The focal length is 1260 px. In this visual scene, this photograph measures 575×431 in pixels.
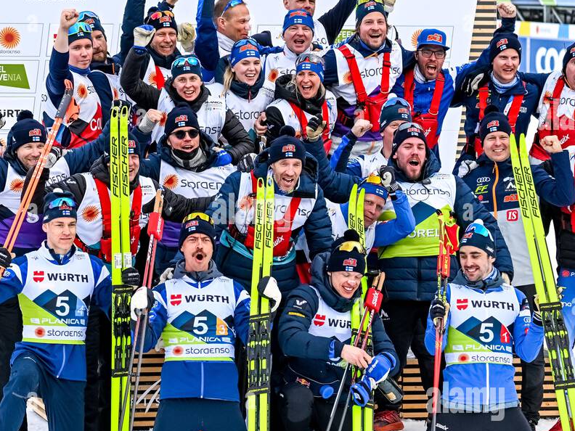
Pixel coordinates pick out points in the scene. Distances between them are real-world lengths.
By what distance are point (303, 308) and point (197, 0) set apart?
11.7 feet

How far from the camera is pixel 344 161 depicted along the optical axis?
713cm

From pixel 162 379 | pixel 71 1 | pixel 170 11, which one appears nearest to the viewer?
pixel 162 379

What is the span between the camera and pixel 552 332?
21.0ft

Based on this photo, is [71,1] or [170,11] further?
[71,1]

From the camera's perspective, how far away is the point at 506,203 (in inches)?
284

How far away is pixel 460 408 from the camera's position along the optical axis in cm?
620

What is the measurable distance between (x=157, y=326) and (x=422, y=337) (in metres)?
1.60

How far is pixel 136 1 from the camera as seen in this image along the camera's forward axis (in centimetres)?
741

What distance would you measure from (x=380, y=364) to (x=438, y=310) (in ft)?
1.43

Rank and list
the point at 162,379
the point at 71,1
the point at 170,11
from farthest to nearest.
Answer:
the point at 71,1 → the point at 170,11 → the point at 162,379

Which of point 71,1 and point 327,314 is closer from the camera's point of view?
point 327,314

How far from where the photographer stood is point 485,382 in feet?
20.4

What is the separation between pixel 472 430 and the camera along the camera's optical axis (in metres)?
6.20

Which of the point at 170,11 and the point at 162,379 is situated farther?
the point at 170,11

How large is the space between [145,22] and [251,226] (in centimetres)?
164

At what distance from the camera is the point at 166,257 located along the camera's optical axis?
6.88 m

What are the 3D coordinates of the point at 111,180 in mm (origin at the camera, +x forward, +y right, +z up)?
(6428, -903, 181)

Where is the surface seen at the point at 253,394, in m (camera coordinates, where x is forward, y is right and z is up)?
(6.01, -0.16, -0.86)

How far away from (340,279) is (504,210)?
5.02ft

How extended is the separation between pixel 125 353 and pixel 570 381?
222 centimetres

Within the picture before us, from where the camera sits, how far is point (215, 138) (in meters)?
6.95

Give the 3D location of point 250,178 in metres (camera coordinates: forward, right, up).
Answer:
(6.46, -0.19, 0.19)
